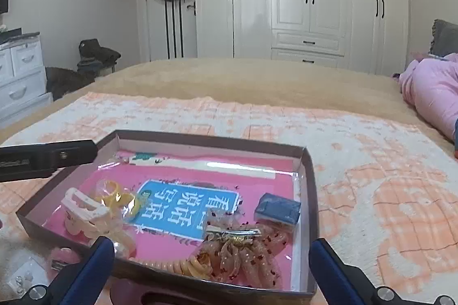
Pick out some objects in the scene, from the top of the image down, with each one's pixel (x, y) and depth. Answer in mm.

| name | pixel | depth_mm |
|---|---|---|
| small blue packet | [271, 207] | 237 |
| white claw clip | [86, 215] | 232 |
| clear plastic packet | [31, 273] | 172 |

